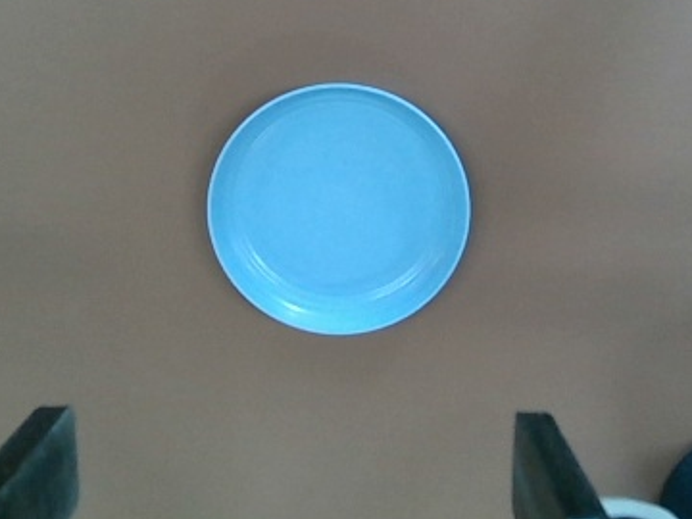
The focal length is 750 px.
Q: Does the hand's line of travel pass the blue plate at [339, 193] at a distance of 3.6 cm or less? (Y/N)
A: Y.
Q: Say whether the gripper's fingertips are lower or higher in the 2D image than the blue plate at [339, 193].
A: Lower.
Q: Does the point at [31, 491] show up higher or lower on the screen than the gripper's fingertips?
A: Lower.
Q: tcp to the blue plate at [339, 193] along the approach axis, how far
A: 41.6 cm.
